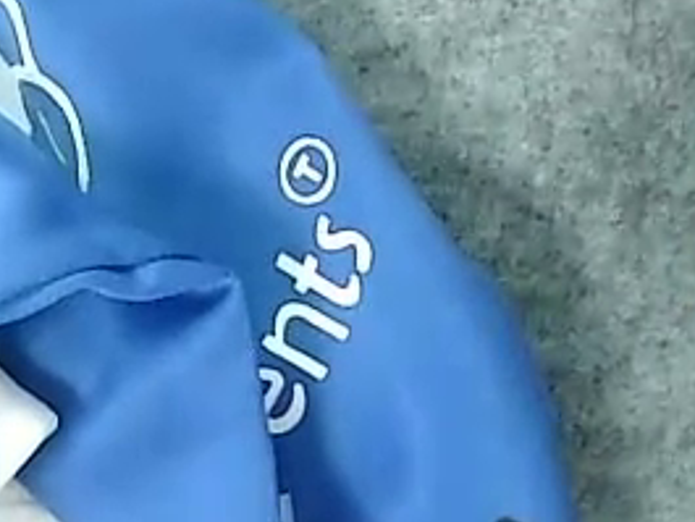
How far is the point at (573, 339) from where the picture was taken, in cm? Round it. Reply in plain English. The point at (573, 339) appears at a camera distance of 25 cm.
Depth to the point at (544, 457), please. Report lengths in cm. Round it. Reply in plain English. The point at (544, 457) appears at a camera distance of 21 cm.
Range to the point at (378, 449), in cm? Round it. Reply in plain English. From the lens, the point at (378, 449) is about 22 cm away.
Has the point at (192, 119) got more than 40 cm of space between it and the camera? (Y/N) N.
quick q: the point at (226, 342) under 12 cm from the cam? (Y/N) N.
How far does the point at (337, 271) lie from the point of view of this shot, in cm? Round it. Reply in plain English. Along the camera's viewing axis, the point at (337, 271) is 22 cm out.
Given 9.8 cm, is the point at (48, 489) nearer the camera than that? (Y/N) N.
